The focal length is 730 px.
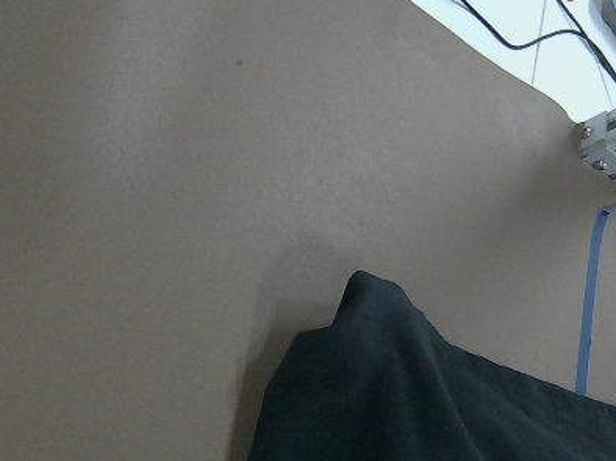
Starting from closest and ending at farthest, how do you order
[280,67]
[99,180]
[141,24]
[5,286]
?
[5,286]
[99,180]
[141,24]
[280,67]

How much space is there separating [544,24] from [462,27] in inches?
4.79

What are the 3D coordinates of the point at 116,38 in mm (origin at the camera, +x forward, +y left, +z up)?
(360, 89, 90)

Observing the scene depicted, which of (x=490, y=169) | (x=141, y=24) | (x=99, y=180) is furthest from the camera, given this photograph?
(x=490, y=169)

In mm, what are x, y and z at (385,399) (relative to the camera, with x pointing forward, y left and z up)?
(337, -36, -80)

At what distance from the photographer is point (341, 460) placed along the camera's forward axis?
33.0 centimetres

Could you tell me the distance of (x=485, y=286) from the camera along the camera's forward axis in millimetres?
435

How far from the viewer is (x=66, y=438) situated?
0.292m

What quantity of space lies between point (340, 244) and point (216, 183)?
0.241ft

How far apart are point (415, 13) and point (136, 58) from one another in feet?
0.642

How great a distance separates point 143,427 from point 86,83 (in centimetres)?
15.6

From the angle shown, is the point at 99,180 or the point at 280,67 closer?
the point at 99,180

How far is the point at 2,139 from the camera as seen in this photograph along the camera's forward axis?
1.043 feet

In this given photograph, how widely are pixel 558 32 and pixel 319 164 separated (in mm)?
457

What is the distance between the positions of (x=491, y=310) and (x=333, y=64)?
0.172 metres

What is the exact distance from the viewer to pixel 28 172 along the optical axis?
31.9 cm

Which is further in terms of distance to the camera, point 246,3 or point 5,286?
point 246,3

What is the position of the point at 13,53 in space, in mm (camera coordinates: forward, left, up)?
(332, 126, 75)

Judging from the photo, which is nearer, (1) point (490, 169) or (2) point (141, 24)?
(2) point (141, 24)

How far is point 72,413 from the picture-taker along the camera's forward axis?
0.973 ft

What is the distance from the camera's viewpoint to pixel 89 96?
34.4 centimetres

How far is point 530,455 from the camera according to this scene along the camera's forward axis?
1.292ft

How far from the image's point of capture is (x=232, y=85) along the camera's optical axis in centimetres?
38.5
